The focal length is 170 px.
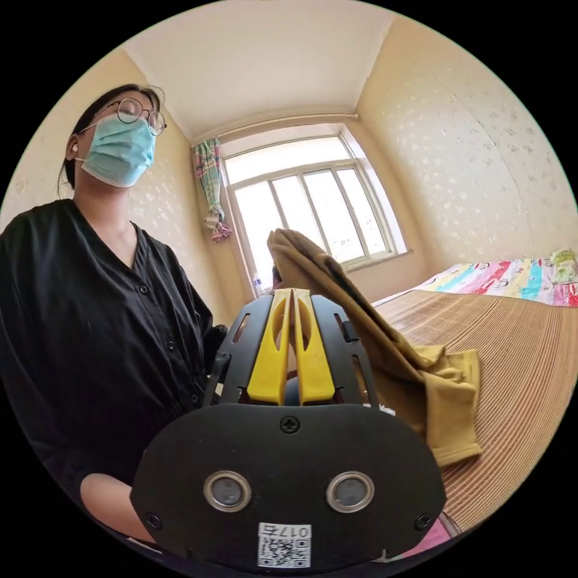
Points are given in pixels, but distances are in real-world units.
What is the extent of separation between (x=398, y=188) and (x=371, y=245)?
2.681 feet

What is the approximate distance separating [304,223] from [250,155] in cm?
121.6

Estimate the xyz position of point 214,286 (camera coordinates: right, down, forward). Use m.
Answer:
(-0.731, -0.073, 1.541)

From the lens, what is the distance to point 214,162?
1.391 meters

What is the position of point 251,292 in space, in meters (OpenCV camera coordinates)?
(-0.387, -0.016, 1.689)

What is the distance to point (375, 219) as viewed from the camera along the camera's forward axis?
72.92 inches

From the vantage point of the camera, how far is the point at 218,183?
144.4 cm

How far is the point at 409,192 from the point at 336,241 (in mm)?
1099

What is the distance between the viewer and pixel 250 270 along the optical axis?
1790 millimetres

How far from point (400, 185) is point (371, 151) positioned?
0.579m

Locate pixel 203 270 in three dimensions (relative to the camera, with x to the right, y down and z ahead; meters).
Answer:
(-0.777, -0.219, 1.397)

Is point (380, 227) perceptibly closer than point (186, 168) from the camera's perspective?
No

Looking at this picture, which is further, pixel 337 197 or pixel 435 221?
pixel 337 197

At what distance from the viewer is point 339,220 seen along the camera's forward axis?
1829mm

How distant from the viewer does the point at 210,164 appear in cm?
139.1

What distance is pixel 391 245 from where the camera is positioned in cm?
181.4

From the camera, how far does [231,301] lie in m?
1.702

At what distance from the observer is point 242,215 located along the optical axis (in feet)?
5.865

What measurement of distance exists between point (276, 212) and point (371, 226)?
45.98 inches

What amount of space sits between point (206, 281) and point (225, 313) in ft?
1.289
